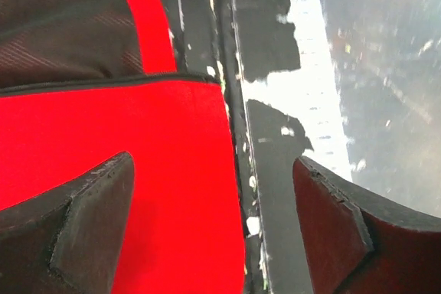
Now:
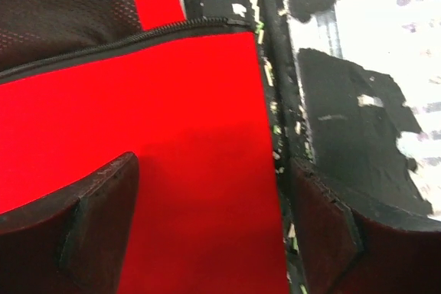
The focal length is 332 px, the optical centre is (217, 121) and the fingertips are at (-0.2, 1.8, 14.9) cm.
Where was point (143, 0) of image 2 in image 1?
[148, 55]
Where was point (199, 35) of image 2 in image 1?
[186, 81]
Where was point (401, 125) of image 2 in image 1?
[304, 147]
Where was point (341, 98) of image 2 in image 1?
[271, 130]
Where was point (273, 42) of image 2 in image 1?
[231, 93]
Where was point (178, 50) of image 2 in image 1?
[171, 88]
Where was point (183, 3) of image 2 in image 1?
[175, 62]
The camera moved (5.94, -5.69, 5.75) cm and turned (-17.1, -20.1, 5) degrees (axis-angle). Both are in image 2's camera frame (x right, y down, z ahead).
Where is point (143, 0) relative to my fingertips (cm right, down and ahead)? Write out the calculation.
Match in image 1: (148, 55)
Lens distortion: small
Without the rotation = (148, 55) rotated by (17.1, 20.1, -5) degrees = (255, -55)
Disparity in x = 255 - 143 = 112 px
Pixels from centre = 255 - 217 = 38 px
Depth = (focal length × move right - pixels from centre × move ahead) / disparity = (332 × 5.94 - 38 × 5.75) / 112 = (1972.08 - 218.5) / 112 = 1753.58 / 112 = 15.7 cm
Right of the camera = (x - centre x) × depth / focal length = (143 - 217) × 15.7 / 332 = -3.5 cm
Down from the camera = (y - centre y) × depth / focal length = (0 - 121) × 15.7 / 332 = -5.7 cm
From the fingertips = (right, down, depth) - fingertips = (-3.5, -5.7, 15.7) - (-0.2, 1.8, 14.9) = (-3.3, -7.5, 0.8) cm
If I closed now, would that point be between the fingertips? no
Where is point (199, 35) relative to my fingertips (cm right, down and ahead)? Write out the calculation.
Match in image 1: (186, 81)
Lens distortion: small
Without the rotation = (186, 81) rotated by (17.1, 20.1, -5) degrees = (299, -33)
Disparity in x = 299 - 199 = 100 px
Pixels from centre = 299 - 217 = 82 px
Depth = (focal length × move right - pixels from centre × move ahead) / disparity = (332 × 5.94 - 82 × 5.75) / 100 = (1972.08 - 471.5) / 100 = 1500.58 / 100 = 15.0 cm
Right of the camera = (x - centre x) × depth / focal length = (199 - 217) × 15.0 / 332 = -0.8 cm
Down from the camera = (y - centre y) × depth / focal length = (35 - 121) × 15.0 / 332 = -3.9 cm
From the fingertips = (right, down, depth) - fingertips = (-0.8, -3.9, 15.0) - (-0.2, 1.8, 14.9) = (-0.6, -5.7, 0.1) cm
If I closed now, would that point be between the fingertips? no
